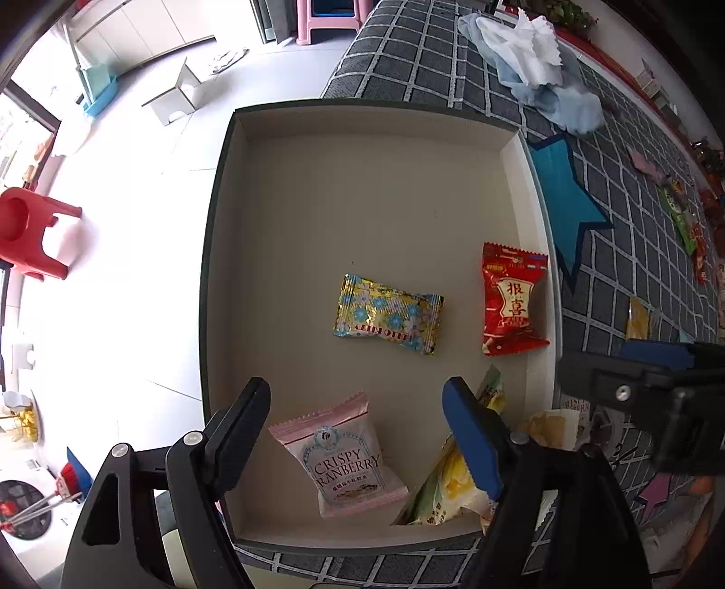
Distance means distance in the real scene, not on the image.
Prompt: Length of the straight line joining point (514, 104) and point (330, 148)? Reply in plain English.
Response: Roughly 214 mm.

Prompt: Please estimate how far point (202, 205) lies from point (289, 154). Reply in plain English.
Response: Estimated: 823 mm.

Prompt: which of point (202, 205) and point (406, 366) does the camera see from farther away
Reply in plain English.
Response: It's point (202, 205).

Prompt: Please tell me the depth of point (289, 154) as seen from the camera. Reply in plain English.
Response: Its depth is about 177 mm.

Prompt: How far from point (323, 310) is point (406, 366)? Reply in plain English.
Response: The distance is about 62 mm.

